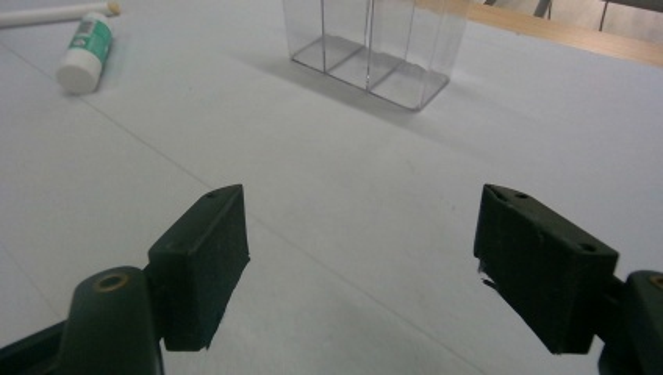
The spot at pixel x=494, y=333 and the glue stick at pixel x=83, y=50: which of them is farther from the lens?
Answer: the glue stick at pixel x=83, y=50
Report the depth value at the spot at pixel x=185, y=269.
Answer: 6.6 cm
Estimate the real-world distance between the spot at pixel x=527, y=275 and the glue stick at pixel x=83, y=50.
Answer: 33.1 cm
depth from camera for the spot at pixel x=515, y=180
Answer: 20.4 cm
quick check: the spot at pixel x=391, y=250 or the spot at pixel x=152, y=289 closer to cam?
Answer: the spot at pixel x=152, y=289
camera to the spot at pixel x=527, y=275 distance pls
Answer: 8.0 cm
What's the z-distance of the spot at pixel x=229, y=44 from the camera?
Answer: 31.7 cm
